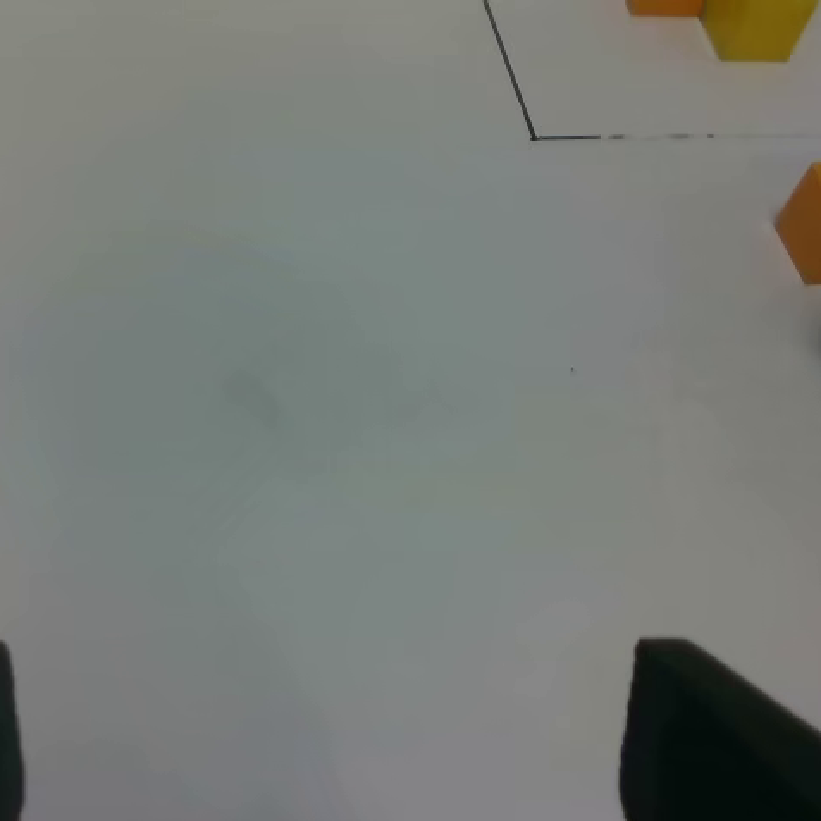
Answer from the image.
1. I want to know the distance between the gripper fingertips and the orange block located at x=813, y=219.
around 42.7 centimeters
